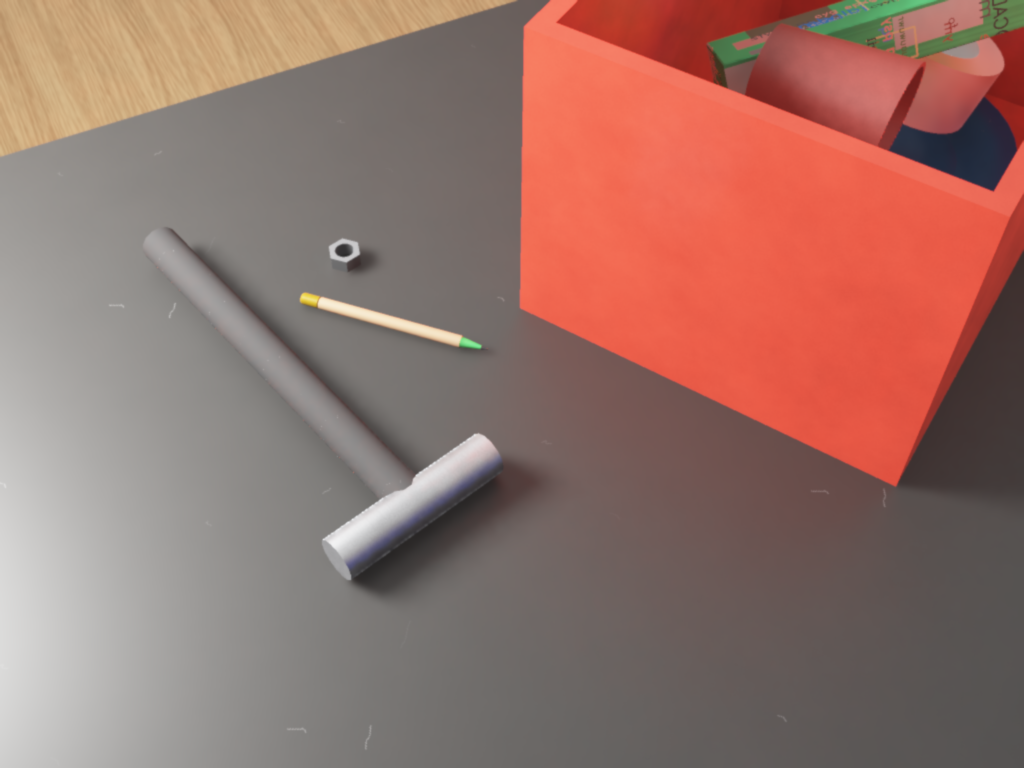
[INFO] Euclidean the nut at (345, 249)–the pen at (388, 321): 74 millimetres.
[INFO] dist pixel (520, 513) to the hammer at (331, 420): 123 millimetres.
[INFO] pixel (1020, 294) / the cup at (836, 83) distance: 218 millimetres.
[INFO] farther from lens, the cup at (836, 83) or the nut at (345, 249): The nut.
